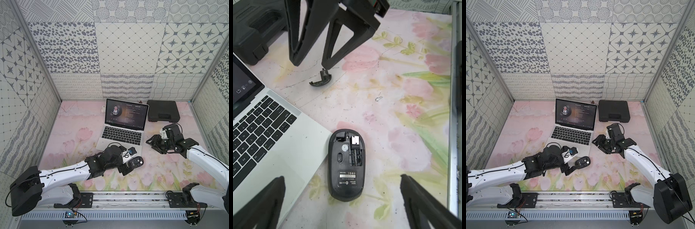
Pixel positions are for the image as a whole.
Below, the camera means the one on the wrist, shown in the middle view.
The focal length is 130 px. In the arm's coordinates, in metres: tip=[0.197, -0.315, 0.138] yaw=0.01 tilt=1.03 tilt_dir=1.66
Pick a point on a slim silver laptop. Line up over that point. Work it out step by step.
Slim silver laptop: pixel (288, 142)
Spot straight below the gripper: (352, 190)
Error right in the picture ≈ -0.114 m
Error up in the picture ≈ 0.073 m
Picture right, in the arm's axes = (cos(yaw), sin(yaw)) = (cos(0.01), sin(0.01)) = (1.000, 0.010)
Picture up, in the arm's axes = (-sin(yaw), cos(yaw)) = (-0.010, 1.000)
Move = error right * picture right + error up * picture up = -0.114 * (1.000, 0.010) + 0.073 * (-0.010, 1.000) = (-0.115, 0.072) m
New position = tip + move = (0.197, -0.315) + (-0.115, 0.072) = (0.082, -0.243) m
Distance to move = sqrt((-0.115)^2 + 0.072^2) = 0.136 m
Lined up before the move (within 0.02 m)? 0.136 >= 0.02, so no
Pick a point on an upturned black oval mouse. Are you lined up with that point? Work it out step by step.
Upturned black oval mouse: pixel (346, 166)
Spot straight below the gripper: (352, 190)
Error right in the picture ≈ -0.008 m
Error up in the picture ≈ 0.028 m
Picture right, in the arm's axes = (cos(yaw), sin(yaw)) = (cos(0.01), sin(0.01)) = (1.000, 0.010)
Picture up, in the arm's axes = (-sin(yaw), cos(yaw)) = (-0.010, 1.000)
Move = error right * picture right + error up * picture up = -0.008 * (1.000, 0.010) + 0.028 * (-0.010, 1.000) = (-0.008, 0.028) m
New position = tip + move = (0.197, -0.315) + (-0.008, 0.028) = (0.189, -0.287) m
Distance to move = sqrt((-0.008)^2 + 0.028^2) = 0.029 m
Lined up (within 0.02 m)? 0.029 >= 0.02, so no
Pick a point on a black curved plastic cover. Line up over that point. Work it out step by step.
Black curved plastic cover: pixel (321, 79)
Spot straight below the gripper: (352, 190)
Error right in the picture ≈ -0.066 m
Error up in the picture ≈ 0.222 m
Picture right, in the arm's axes = (cos(yaw), sin(yaw)) = (cos(0.01), sin(0.01)) = (1.000, 0.010)
Picture up, in the arm's axes = (-sin(yaw), cos(yaw)) = (-0.010, 1.000)
Move = error right * picture right + error up * picture up = -0.066 * (1.000, 0.010) + 0.222 * (-0.010, 1.000) = (-0.068, 0.221) m
New position = tip + move = (0.197, -0.315) + (-0.068, 0.221) = (0.129, -0.094) m
Distance to move = sqrt((-0.068)^2 + 0.221^2) = 0.231 m
Lined up before the move (within 0.02 m)? 0.231 >= 0.02, so no
